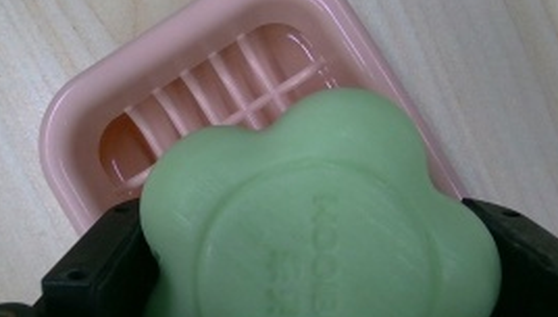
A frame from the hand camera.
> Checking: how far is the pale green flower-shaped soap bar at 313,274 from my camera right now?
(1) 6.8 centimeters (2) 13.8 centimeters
(1)
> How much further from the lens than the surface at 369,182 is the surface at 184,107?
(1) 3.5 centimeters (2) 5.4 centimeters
(2)
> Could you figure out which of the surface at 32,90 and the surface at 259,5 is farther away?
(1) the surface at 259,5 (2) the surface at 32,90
(2)
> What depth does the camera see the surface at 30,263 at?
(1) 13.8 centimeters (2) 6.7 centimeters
(1)
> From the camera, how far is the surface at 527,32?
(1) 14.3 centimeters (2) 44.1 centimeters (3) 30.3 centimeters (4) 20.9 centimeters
(1)
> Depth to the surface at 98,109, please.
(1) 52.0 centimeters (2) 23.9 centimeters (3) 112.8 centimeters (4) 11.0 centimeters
(4)
